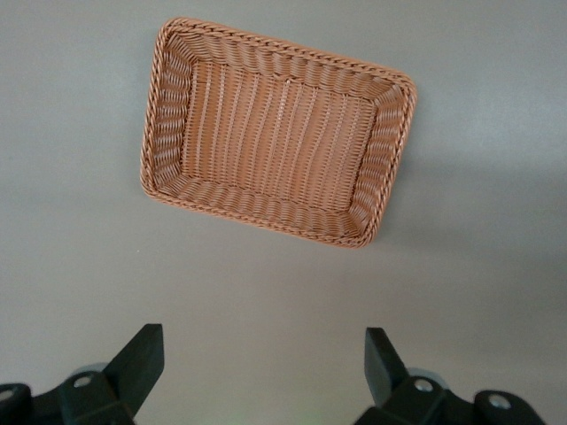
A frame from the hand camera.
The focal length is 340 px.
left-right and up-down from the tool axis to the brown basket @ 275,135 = 0.3 in to the left; 6.0 in up
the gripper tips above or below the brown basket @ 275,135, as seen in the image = below
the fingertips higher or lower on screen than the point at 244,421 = higher
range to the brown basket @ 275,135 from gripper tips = 15.6 in
